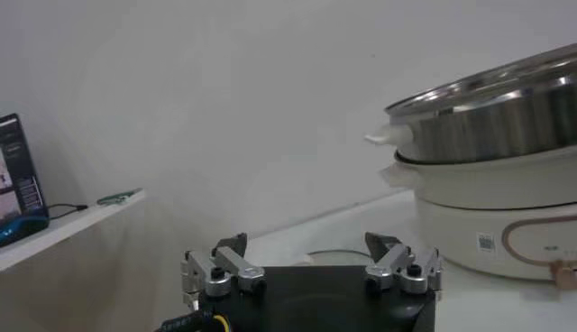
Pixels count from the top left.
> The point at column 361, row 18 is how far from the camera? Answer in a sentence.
From the look of it, the point at column 361, row 18 is 25.7 inches from the camera.
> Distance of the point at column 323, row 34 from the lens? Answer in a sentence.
The image puts the point at column 323, row 34 at a depth of 26.2 inches.
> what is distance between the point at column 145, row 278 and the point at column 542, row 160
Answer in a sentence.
The distance from the point at column 145, row 278 to the point at column 542, row 160 is 34.9 inches.
